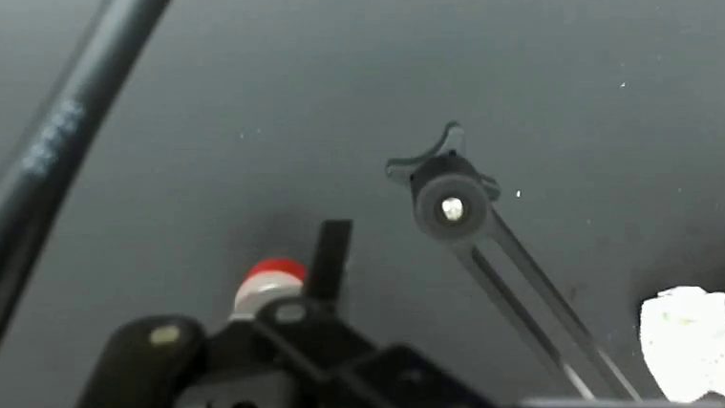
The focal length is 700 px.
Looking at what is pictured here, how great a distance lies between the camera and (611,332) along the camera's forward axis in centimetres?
50.1

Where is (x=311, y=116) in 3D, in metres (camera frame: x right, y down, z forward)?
(-0.032, -0.057, 0.454)

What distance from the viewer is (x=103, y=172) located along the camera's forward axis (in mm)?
466

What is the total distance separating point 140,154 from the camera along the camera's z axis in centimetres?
46.2

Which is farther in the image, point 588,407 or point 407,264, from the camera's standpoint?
point 407,264

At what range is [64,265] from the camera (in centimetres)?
48.5

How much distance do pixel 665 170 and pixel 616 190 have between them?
1.41 inches

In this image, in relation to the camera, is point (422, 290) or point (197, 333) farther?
point (422, 290)

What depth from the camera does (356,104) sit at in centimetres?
45.2

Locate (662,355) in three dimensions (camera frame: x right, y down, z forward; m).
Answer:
(0.209, 0.106, 0.480)

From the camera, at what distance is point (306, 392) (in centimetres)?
11.0

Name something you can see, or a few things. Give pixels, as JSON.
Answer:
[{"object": "black cable", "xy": [112, 31]}, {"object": "letters", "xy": [51, 138]}]

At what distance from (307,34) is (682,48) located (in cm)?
24.3

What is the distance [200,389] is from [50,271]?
1.375ft

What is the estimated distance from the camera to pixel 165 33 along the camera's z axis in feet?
1.441

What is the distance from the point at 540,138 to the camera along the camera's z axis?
1.502ft

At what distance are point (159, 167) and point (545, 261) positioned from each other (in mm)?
268

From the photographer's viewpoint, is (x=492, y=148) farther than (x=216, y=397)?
Yes
